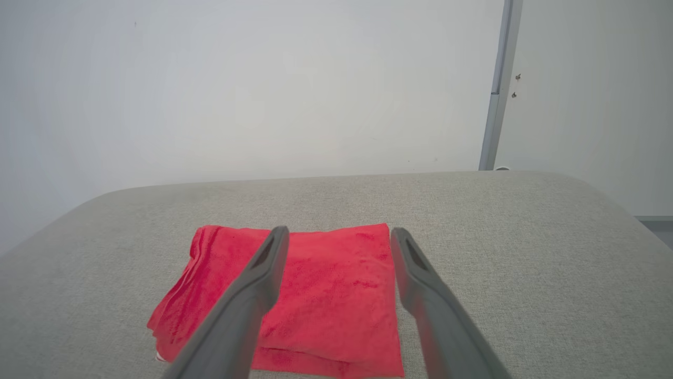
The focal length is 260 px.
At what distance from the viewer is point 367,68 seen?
0.541m

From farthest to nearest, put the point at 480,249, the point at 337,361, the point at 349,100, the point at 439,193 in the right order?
the point at 349,100
the point at 439,193
the point at 480,249
the point at 337,361

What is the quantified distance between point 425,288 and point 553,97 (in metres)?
0.693

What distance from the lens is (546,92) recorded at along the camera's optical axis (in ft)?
1.775

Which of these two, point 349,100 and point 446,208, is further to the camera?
point 349,100

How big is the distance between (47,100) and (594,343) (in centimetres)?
118.8

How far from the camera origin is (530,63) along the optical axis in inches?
20.22

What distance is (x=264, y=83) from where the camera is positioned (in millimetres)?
587

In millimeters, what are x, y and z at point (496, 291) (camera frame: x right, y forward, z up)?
(151, 242, -77)

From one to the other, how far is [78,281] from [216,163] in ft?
1.436

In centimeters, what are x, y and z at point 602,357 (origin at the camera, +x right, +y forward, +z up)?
(20.3, 18.6, -11.2)

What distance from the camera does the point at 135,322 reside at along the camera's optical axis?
0.892 ft

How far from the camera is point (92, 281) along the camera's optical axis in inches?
13.18

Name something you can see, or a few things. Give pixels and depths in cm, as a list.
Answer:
- garment (326, 295): 21.8 cm

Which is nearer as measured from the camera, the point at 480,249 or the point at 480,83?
the point at 480,249

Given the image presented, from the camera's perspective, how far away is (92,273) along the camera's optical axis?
34.7 cm

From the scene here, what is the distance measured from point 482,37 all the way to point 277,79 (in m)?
0.421

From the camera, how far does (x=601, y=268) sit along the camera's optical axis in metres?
0.249
